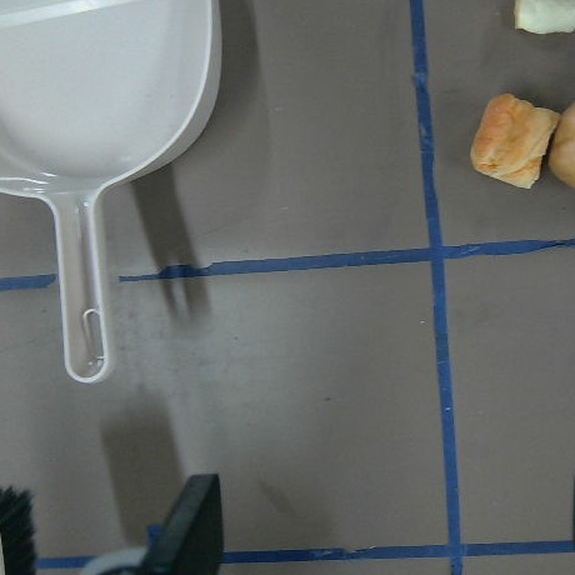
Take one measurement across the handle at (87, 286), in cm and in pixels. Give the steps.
Physical size ≈ 3.0 cm
Edges: (60, 289), (106, 284)
Apparent size = √((106 − 60)² + (289 − 284)²) = 46 px
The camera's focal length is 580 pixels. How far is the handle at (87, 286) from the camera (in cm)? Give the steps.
Distance from the camera = focal length × physical size ÷ apparent size = 580 × 3.0 ÷ 46 = 37.8 cm
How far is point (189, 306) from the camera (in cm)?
46.0
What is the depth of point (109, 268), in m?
0.460
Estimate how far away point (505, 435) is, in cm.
45.3
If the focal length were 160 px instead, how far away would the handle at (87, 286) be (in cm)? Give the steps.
Distance from the camera = focal length × physical size ÷ apparent size = 160 × 3.0 ÷ 46 = 10.4 cm
